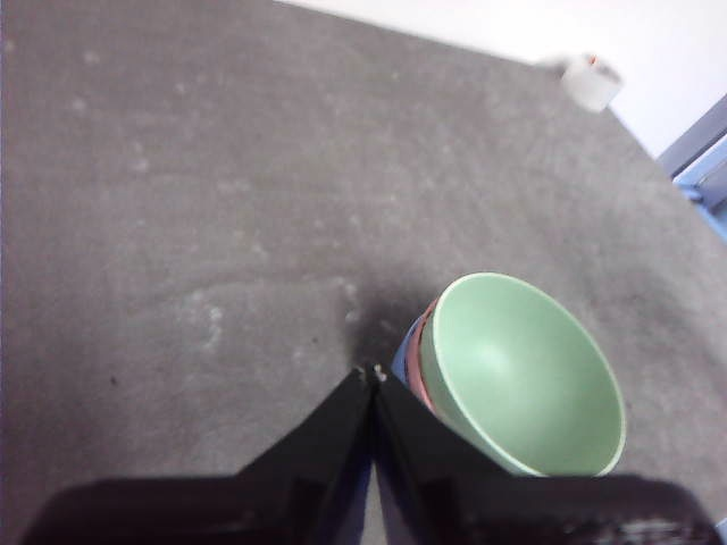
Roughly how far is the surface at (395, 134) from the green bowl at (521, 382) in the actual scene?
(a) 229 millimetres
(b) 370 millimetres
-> b
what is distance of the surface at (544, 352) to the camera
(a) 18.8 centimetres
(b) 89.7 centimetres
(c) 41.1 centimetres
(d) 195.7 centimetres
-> c
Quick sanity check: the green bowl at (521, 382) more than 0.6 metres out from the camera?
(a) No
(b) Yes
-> a
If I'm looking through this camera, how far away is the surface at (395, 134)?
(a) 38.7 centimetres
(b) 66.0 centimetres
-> b
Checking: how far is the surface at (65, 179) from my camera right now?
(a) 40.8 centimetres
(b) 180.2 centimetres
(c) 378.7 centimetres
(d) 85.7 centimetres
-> a
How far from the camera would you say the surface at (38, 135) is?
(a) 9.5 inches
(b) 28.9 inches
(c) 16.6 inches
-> c
